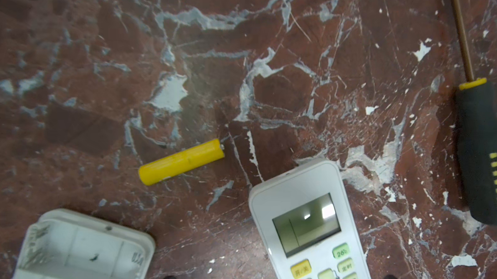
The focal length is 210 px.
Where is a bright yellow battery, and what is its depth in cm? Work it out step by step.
Pixel: (182, 161)
Edges: (139, 177), (221, 147)
Apparent size = sqrt((221 - 139)^2 + (177 - 147)^2) = 87 px
True size ≈ 4.3 cm
Depth = focal length * true size / apparent size = 210 * 4.3 / 87 = 10.4 cm
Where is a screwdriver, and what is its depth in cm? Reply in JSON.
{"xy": [487, 151], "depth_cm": 13.6}
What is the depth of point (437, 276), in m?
0.172
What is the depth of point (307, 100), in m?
0.129
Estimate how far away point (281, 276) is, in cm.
12.6
